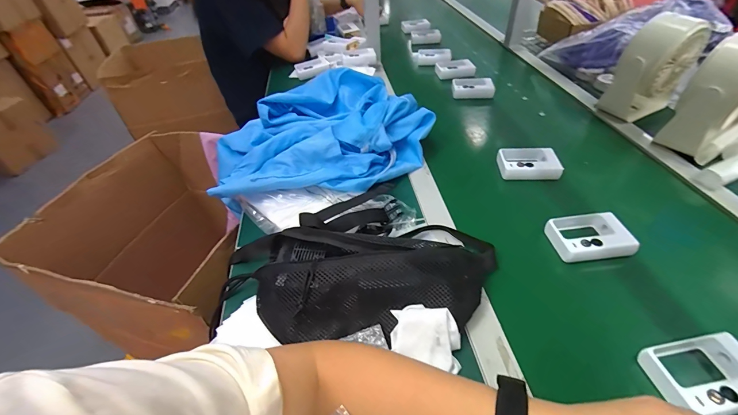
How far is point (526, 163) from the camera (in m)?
0.576
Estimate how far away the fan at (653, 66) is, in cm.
65.3
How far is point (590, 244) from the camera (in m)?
0.448
